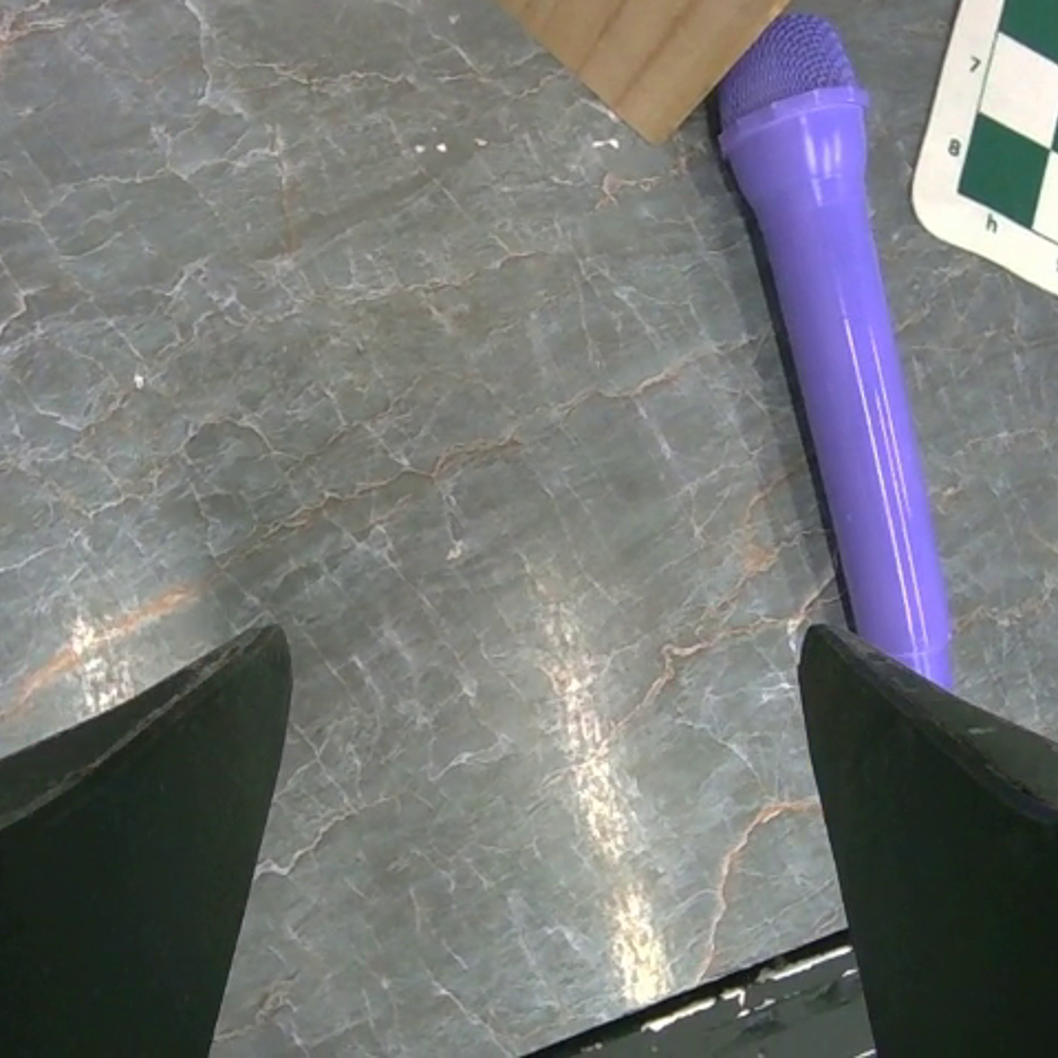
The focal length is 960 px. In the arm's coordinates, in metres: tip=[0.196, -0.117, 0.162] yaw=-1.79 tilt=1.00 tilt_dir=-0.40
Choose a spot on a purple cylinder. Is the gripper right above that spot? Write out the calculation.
Purple cylinder: pixel (792, 144)
Going straight down, the gripper lands at: (411, 639)
Gap right in the image ≈ 0.113 m
Gap up in the image ≈ 0.157 m
Image right, in the arm's axes = (cos(yaw), sin(yaw)) = (cos(-1.79), sin(-1.79)) = (-0.217, -0.976)
Image up, in the arm's axes = (-sin(yaw), cos(yaw)) = (0.976, -0.217)
Move = gap right × image right + gap up × image up = 0.113 × (-0.217, -0.976) + 0.157 × (0.976, -0.217) = (0.129, -0.144) m
New position = tip + move = (0.196, -0.117) + (0.129, -0.144) = (0.325, -0.261) m
Distance to move = √(0.129² + (-0.144)²) = 0.193 m
Lined up (within 0.02 m)? 0.193 ≥ 0.02, so no
